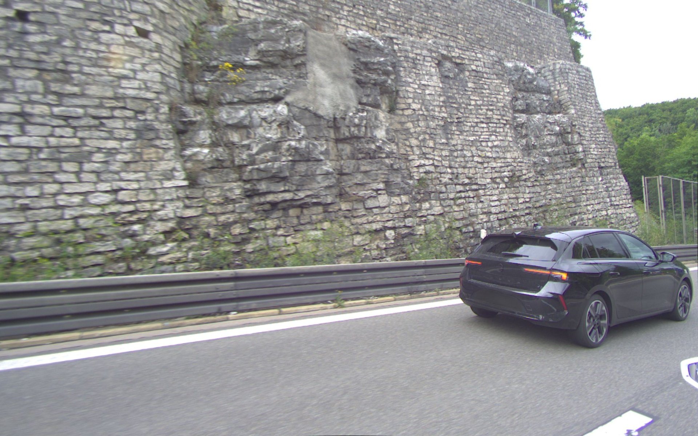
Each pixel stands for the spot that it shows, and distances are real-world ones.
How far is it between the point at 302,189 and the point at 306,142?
0.98 m

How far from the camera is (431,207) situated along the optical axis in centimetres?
958

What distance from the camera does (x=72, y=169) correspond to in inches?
222

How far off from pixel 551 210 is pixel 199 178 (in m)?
11.4

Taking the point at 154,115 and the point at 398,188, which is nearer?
the point at 154,115

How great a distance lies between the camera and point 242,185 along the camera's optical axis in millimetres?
7006

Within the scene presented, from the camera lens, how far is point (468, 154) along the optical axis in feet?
35.7

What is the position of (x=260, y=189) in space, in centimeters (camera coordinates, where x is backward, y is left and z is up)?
(-711, 181, 59)

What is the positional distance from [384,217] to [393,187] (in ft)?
2.70

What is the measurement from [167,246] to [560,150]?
1442 cm

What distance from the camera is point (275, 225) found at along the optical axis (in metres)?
7.15

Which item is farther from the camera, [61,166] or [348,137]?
[348,137]

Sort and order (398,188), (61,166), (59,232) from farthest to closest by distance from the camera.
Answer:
(398,188)
(61,166)
(59,232)

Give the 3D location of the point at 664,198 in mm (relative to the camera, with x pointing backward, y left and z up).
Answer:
(-16360, -14310, 992)

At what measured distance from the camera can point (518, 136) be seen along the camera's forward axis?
12.6 meters

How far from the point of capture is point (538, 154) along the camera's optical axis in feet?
43.0

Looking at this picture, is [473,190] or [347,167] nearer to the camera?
[347,167]

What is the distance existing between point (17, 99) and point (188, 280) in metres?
3.78

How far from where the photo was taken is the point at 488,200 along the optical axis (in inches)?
428

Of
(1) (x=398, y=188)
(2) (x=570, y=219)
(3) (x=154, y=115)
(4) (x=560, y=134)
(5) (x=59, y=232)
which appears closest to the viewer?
(5) (x=59, y=232)

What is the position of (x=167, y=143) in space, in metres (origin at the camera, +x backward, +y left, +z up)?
(-6.44, 3.31, 1.34)

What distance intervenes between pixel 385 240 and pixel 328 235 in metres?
1.60

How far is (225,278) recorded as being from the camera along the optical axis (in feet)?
18.5
